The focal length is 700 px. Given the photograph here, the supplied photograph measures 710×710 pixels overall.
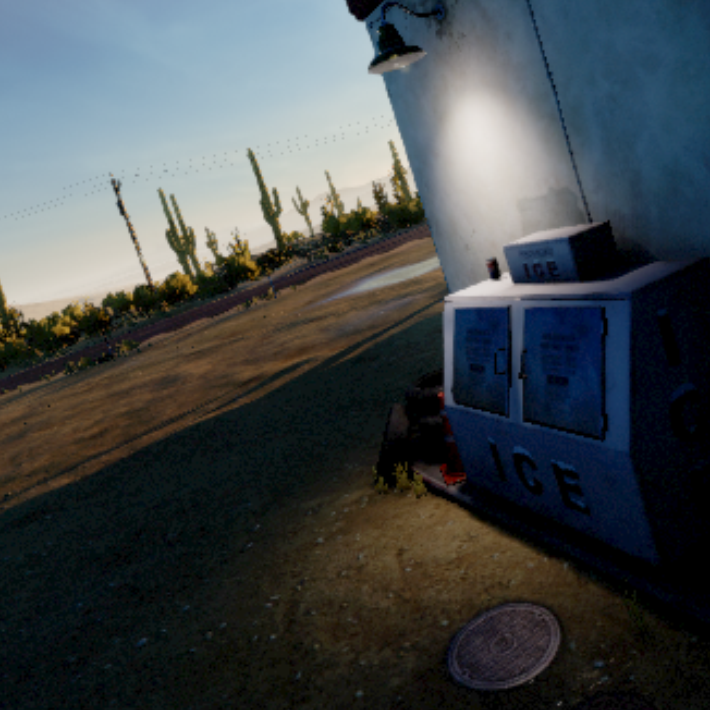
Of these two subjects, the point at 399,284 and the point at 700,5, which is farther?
the point at 399,284

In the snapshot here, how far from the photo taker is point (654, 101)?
12.2 ft

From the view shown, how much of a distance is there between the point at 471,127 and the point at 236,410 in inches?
311

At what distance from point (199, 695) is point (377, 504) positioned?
2.15 m

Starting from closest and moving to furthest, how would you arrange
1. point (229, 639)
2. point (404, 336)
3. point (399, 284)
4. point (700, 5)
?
point (700, 5)
point (229, 639)
point (404, 336)
point (399, 284)

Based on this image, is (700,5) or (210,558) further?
(210,558)

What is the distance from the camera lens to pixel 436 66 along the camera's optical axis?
542 cm

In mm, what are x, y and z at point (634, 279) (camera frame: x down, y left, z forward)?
(-431, -1585, 3842)

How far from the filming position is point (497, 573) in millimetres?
4544

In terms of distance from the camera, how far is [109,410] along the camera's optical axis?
16.4 m

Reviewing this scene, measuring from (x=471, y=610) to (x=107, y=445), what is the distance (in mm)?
10197

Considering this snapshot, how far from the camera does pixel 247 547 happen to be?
6603 millimetres

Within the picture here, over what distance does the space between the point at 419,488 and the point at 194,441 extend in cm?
611

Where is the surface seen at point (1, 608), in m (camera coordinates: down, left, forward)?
(2.48, 3.50, 7.39)

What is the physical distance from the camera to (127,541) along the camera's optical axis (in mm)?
7930

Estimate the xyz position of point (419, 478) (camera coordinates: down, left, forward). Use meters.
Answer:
(1.04, -0.57, 6.14)

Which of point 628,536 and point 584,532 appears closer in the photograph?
point 628,536

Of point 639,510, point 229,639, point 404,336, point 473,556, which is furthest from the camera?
point 404,336

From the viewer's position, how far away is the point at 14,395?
24.8 meters

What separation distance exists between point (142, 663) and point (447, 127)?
471 cm

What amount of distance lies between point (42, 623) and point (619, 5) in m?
6.89

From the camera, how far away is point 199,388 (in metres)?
15.2

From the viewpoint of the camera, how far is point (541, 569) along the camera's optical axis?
4412mm
